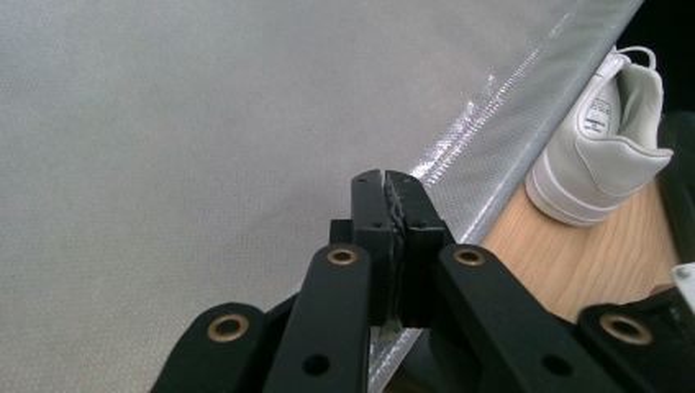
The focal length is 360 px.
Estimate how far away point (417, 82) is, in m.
0.149
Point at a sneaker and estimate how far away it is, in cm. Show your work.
Position in the image: (602, 159)
Endpoints: (561, 220), (659, 77)
Size in the image = sqrt((659 - 561)**2 + (220 - 77)**2) = 173 px
Actual size ~ 14.7 cm
Distance = focal length * actual size / size in the image = 360 * 14.7 / 173 = 30.6 cm
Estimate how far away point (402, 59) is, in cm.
15.4
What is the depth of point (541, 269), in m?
0.326
